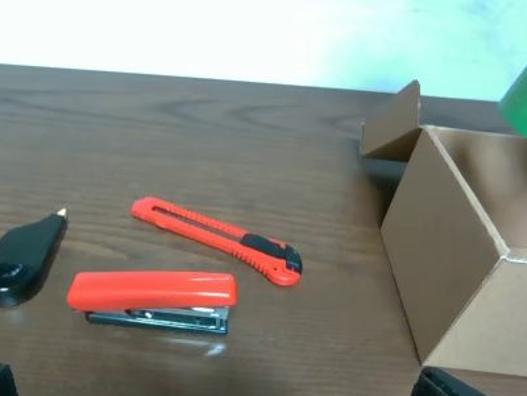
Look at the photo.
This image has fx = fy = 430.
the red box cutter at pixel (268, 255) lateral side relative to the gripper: Right
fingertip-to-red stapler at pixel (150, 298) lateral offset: Left: 3.6 cm
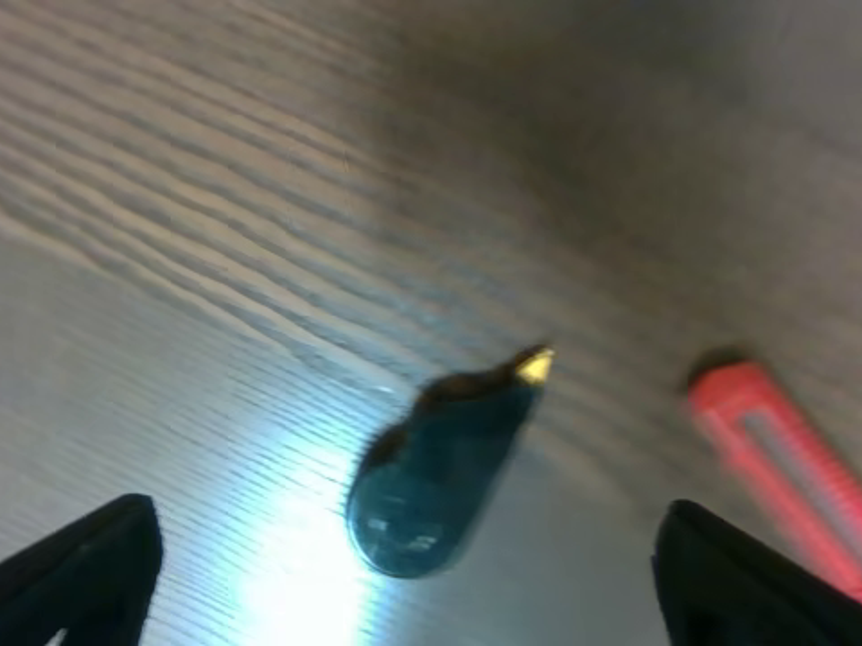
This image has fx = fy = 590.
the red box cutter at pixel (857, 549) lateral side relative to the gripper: Right
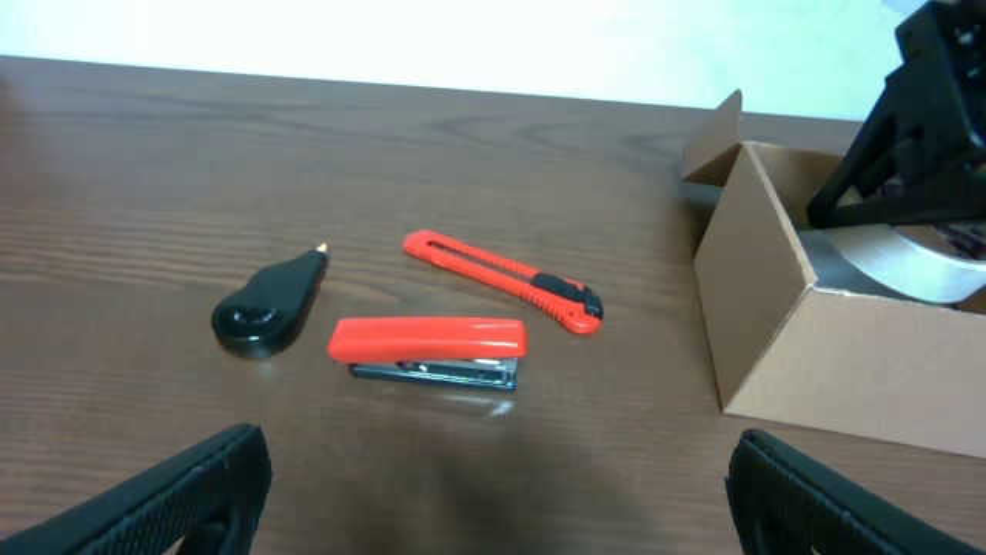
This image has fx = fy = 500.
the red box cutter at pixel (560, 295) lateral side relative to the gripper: Right
